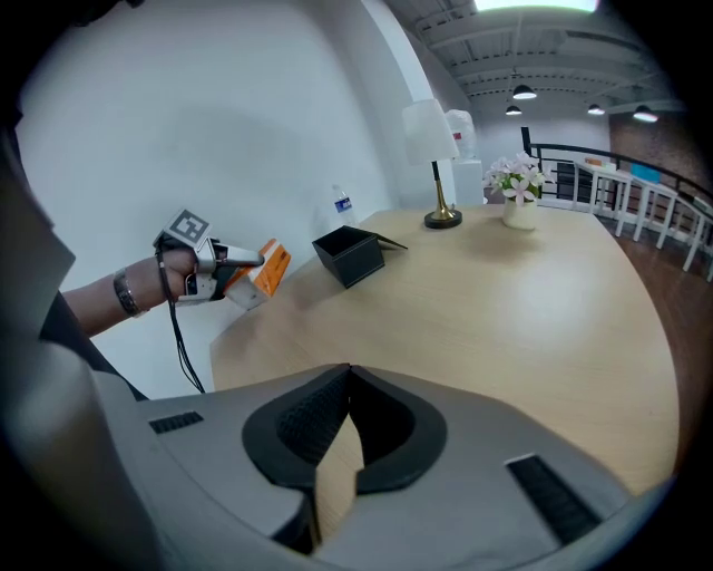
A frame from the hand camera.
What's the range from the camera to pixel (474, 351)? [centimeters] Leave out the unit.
19.4

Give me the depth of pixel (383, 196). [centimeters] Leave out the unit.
94.6

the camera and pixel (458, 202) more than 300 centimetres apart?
Nope.

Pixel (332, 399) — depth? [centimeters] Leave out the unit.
8.3

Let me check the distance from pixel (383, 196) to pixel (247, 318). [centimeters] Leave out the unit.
94.4

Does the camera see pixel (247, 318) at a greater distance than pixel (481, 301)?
Yep.

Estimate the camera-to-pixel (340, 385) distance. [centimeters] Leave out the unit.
9.0

